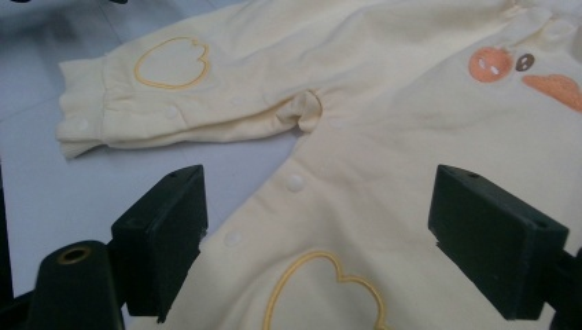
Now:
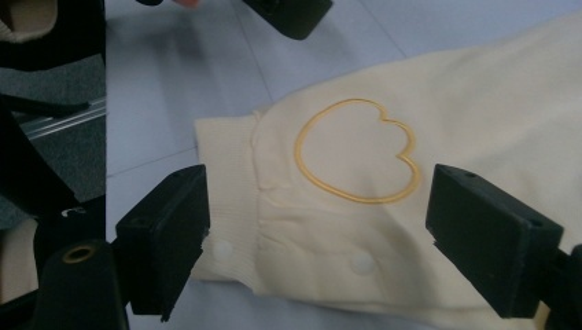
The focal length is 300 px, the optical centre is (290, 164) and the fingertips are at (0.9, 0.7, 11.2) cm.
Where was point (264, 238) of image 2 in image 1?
[108, 110]
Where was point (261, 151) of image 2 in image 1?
[107, 70]
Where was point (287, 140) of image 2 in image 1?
[129, 64]
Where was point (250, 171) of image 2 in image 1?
[100, 82]
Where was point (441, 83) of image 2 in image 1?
[232, 20]
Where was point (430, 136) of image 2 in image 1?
[220, 47]
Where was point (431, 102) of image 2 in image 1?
[225, 31]
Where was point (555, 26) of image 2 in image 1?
out of view
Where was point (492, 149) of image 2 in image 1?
[258, 47]
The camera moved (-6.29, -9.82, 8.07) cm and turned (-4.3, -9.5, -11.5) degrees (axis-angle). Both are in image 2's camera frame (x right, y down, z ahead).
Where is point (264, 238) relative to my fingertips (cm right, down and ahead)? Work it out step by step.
Match in image 1: (108, 110)
Lens distortion: small
Corrected for the turn = (108, 110) rotated by (4.3, 9.5, 11.5) degrees = (183, 63)
Shift in y = 63 - 238 = -175 px
Pixels from centre = 63 - 164 = -101 px
Depth = (focal length × move down - pixels from centre × move ahead) / shift = (300 × (-9.82) - (-101) × 8.07) / (-175) = (-2946 - (-815.07)) / (-175) = -2130.93 / (-175) = 12.2 cm
Right of the camera = (x - centre x) × depth / focal length = (264 - 290) × 12.2 / 300 = -1.1 cm
Down from the camera = (y - centre y) × depth / focal length = (238 - 164) × 12.2 / 300 = 3.0 cm
Offset = (right, down, depth) - fingertips = (-1.1, 3.0, 12.2) - (0.9, 0.7, 11.2) = (-2.0, 2.3, 1.0) cm
Would the fingertips close on that exact spot? no
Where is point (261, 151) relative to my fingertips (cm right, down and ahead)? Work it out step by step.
Match in image 1: (107, 70)
Lens distortion: small
Corrected for the turn = (107, 70) rotated by (4.3, 9.5, 11.5) degrees = (188, 24)
Shift in y = 24 - 151 = -127 px
Pixels from centre = 24 - 164 = -140 px
Depth = (focal length × move down - pixels from centre × move ahead) / shift = (300 × (-9.82) - (-140) × 8.07) / (-127) = (-2946 - (-1129.8)) / (-127) = -1816.2 / (-127) = 14.3 cm
Right of the camera = (x - centre x) × depth / focal length = (261 - 290) × 14.3 / 300 = -1.4 cm
Down from the camera = (y - centre y) × depth / focal length = (151 - 164) × 14.3 / 300 = -0.6 cm
Offset = (right, down, depth) - fingertips = (-1.4, -0.6, 14.3) - (0.9, 0.7, 11.2) = (-2.3, -1.3, 3.1) cm
Would the fingertips close on that exact spot? no
